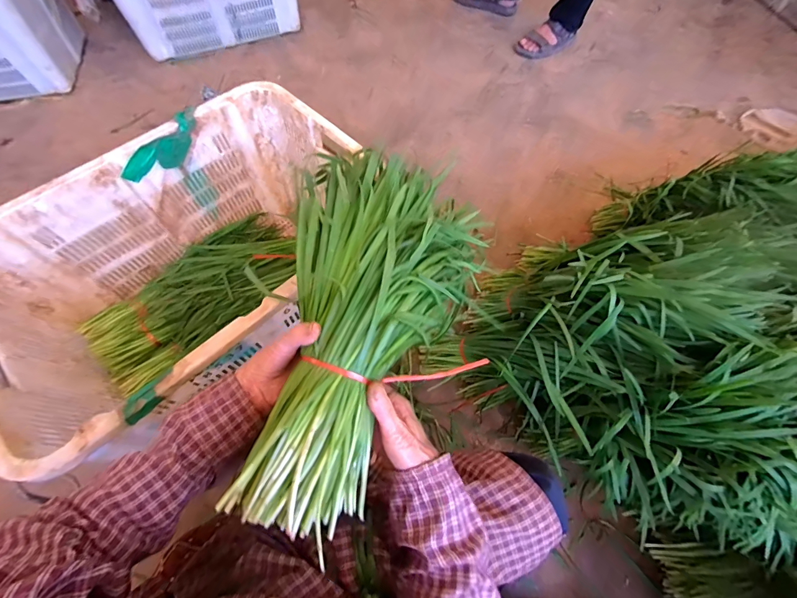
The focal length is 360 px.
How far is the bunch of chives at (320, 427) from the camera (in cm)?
36.9
